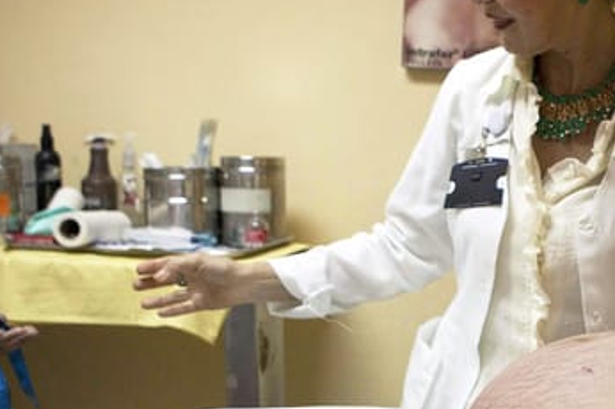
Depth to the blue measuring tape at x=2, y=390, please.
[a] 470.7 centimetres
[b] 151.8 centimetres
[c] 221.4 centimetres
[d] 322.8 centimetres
[c]
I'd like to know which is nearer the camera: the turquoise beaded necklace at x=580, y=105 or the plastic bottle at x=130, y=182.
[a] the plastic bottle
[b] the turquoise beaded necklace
[b]
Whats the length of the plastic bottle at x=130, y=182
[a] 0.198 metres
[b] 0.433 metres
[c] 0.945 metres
[a]
